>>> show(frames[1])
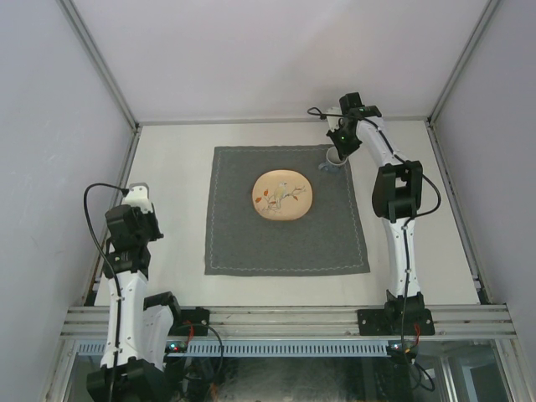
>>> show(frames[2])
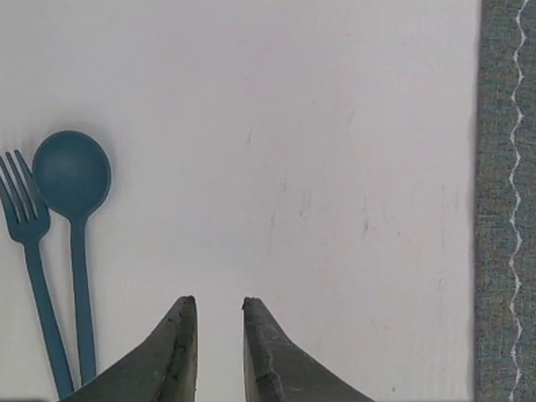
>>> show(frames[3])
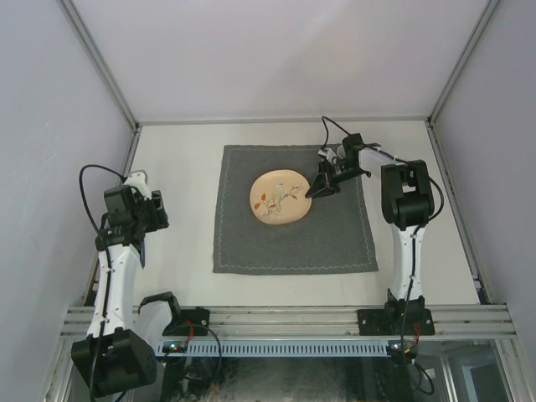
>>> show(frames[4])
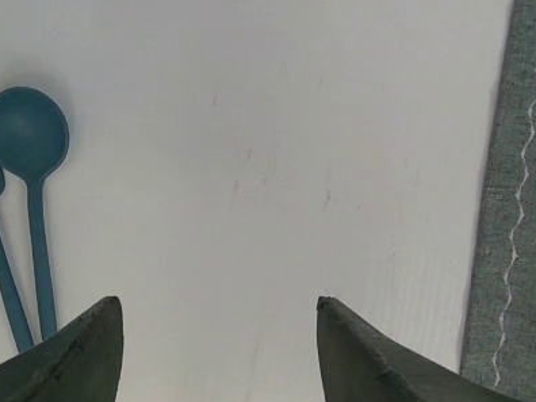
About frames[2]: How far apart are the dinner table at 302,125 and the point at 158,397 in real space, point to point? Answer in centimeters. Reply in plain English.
Just about 23.2 centimetres.
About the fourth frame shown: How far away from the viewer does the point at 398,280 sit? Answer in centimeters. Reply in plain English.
The depth is 29.1 centimetres.
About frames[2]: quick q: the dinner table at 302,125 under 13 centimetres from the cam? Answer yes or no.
No.
